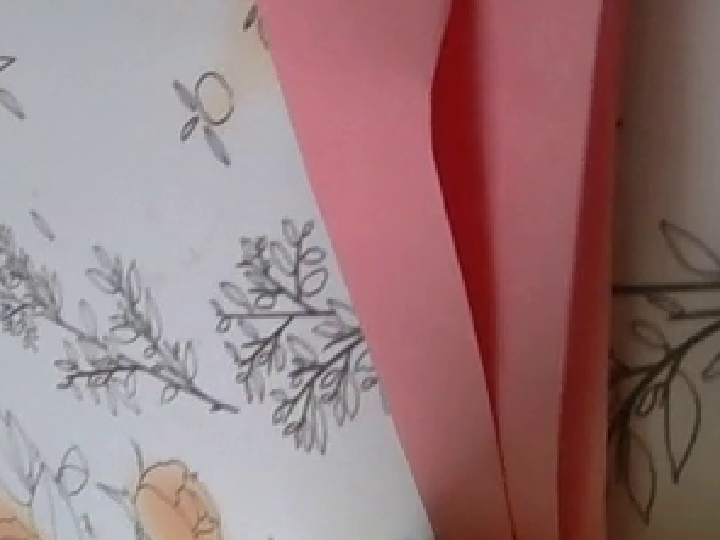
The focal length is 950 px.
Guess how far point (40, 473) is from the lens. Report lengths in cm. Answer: 15.3
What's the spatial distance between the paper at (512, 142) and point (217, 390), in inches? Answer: 2.1
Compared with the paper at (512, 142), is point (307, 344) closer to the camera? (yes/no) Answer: No.
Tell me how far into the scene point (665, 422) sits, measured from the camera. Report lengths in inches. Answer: 2.9
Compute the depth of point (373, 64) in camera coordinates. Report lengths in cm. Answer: 8.1
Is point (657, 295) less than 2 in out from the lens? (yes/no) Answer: No.
